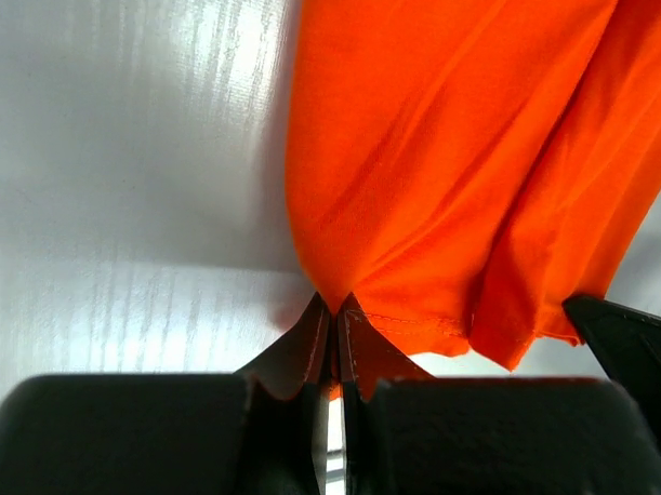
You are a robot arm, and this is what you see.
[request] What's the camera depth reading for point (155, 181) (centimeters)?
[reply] Measured from the camera, point (155, 181) is 11.3 cm away.
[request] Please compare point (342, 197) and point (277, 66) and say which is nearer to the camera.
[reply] Point (342, 197) and point (277, 66) differ in depth, and the closer of them is point (277, 66).
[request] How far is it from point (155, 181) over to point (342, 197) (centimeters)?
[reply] The straight-line distance between point (155, 181) and point (342, 197) is 5.6 cm.
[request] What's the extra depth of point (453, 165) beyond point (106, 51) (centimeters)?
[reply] The depth offset of point (453, 165) relative to point (106, 51) is 5.6 cm.
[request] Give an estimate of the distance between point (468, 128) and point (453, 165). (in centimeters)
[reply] The 3D distance between point (468, 128) and point (453, 165) comes to 1.4 cm.
